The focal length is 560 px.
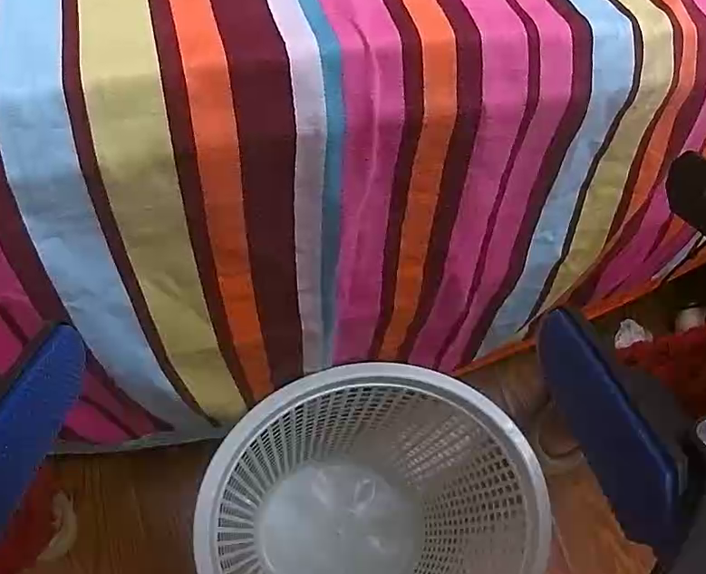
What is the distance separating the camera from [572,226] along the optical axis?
34.6 cm

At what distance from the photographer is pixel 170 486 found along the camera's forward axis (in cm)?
55.7

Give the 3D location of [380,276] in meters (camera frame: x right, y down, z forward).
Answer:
(0.015, -0.006, 0.307)

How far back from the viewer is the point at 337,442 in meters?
0.532

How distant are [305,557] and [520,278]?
1.192ft

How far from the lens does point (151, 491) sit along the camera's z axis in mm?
551

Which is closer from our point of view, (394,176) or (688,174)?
(688,174)

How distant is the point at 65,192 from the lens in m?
0.195

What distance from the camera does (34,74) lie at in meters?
0.169

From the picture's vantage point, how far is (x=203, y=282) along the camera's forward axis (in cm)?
26.4

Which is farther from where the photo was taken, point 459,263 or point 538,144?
point 459,263

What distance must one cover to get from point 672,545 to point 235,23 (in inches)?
8.23

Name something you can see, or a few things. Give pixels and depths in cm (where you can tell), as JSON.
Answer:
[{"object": "striped bed", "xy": [276, 90], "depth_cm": 19.9}, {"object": "white mesh wastebasket", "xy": [372, 530]}]

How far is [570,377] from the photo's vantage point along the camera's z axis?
10.1 cm

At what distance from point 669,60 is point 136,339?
0.329 meters

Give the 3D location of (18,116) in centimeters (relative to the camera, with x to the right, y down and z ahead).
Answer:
(-12.2, -5.7, 17.0)

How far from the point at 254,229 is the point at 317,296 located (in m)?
0.068

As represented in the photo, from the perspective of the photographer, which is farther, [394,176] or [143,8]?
[394,176]
